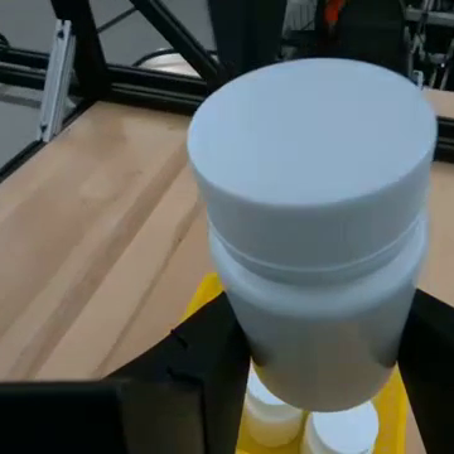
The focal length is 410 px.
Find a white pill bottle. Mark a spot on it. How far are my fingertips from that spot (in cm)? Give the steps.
Where the fingertips would meet: at (319, 299), depth ≈ 10.9 cm
White pill bottle: at (312, 134), depth ≈ 6.2 cm
Ahead = object depth − fingertip depth = 6.2 − 10.9 = -4.7 cm
Right of the fingertips ≈ -0.6 cm
Down from the fingertips ≈ -3.3 cm
Total distance = √(ahead² + right² + down²) = √((-4.7)² + (-0.6)² + (-3.3)²) = 5.8 cm
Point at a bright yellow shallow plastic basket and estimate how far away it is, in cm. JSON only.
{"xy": [391, 399], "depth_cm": 24.8}
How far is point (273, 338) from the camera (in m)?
0.075
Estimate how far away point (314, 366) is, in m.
0.079
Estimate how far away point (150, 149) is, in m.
0.499
